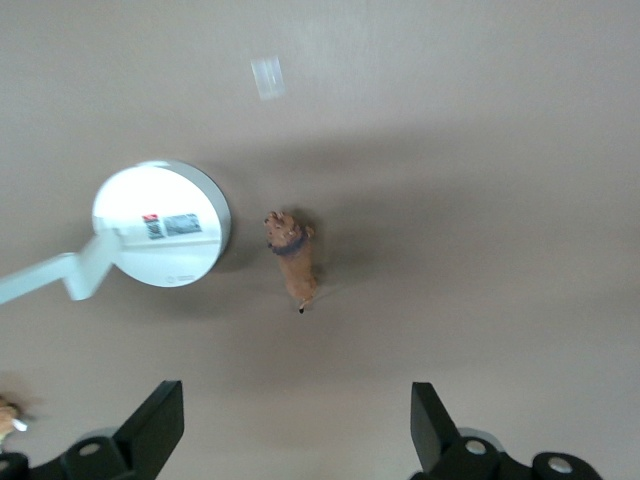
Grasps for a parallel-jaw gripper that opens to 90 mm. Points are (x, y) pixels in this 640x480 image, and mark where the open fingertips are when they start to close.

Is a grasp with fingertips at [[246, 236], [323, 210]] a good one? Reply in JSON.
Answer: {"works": true}

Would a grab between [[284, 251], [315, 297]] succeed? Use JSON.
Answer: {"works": false, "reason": "finger_hits_object"}

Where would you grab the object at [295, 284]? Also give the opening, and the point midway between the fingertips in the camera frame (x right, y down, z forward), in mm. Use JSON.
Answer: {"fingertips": [[269, 263], [323, 252]], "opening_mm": 49, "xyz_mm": [-24, 12, 348]}

